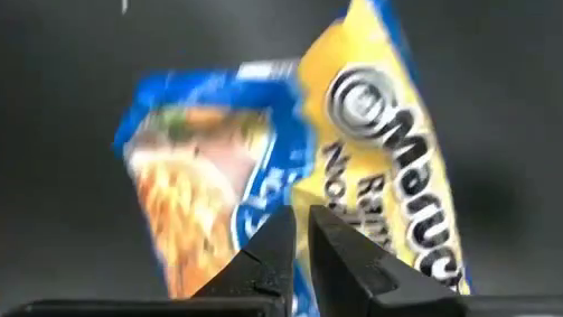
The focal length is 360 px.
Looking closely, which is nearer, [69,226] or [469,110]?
[469,110]

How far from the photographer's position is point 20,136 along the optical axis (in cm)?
18.6

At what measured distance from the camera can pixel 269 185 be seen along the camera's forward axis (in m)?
0.116

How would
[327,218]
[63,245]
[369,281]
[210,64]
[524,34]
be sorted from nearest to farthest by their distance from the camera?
1. [369,281]
2. [327,218]
3. [524,34]
4. [210,64]
5. [63,245]

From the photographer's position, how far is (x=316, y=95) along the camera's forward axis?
11.1 cm

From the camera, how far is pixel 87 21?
171 mm

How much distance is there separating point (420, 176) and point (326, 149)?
28mm

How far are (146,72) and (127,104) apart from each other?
18 mm

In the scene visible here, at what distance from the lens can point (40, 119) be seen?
0.596ft

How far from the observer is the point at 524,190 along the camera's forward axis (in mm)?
135

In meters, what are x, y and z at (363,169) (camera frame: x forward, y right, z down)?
(0.106, 0.023, 0.003)

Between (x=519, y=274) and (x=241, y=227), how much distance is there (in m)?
0.106

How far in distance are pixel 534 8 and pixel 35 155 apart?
22.8 cm

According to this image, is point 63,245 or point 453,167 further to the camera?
point 63,245

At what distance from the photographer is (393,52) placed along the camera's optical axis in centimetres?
10.5

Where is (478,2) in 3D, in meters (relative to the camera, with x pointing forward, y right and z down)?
(0.134, 0.071, -0.056)

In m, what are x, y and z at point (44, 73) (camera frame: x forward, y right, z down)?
(0.179, -0.118, -0.042)

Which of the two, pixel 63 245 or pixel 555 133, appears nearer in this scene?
pixel 555 133

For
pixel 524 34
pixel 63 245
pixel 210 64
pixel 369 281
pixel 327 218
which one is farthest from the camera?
pixel 63 245

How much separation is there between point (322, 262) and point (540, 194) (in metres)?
0.097

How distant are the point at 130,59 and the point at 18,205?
0.102 meters

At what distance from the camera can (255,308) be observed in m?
0.036

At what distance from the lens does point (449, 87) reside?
138mm
